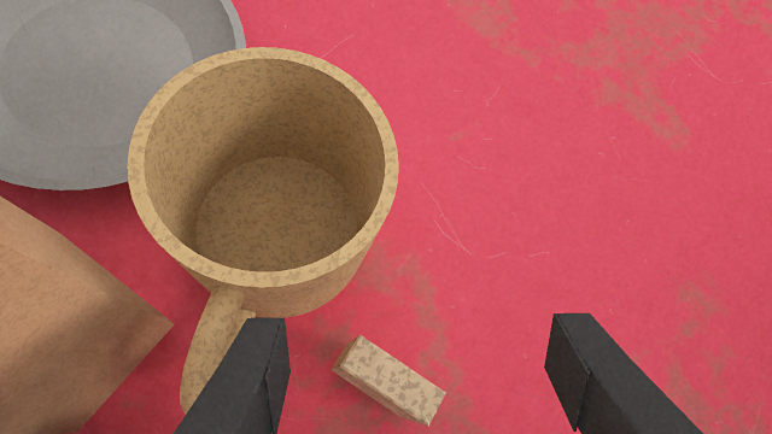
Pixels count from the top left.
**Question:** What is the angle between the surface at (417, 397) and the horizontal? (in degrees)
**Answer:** 0

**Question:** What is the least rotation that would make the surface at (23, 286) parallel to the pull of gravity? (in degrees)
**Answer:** 0

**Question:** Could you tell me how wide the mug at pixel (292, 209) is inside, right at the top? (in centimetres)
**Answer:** 7

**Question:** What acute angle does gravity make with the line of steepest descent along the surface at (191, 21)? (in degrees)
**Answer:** 63

